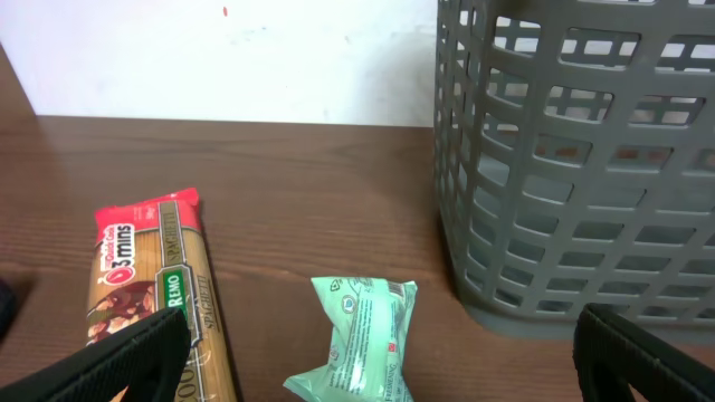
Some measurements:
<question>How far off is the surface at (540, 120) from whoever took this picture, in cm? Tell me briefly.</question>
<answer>The z-distance from the camera to the surface at (540, 120) is 16.1cm.</answer>
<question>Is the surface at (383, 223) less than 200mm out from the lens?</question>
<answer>no</answer>
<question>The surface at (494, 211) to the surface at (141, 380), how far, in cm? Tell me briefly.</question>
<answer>The surface at (494, 211) and the surface at (141, 380) sit about 18.7cm from each other.</answer>
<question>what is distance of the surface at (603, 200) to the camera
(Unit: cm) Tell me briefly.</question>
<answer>The estimated depth of the surface at (603, 200) from the camera is 18.1cm.</answer>
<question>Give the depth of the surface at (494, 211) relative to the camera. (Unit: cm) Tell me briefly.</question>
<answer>The camera sees the surface at (494, 211) at a depth of 21.1cm.</answer>
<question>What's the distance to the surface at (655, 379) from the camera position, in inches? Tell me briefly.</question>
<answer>Seen from the camera, the surface at (655, 379) lies at a depth of 2.5in.</answer>
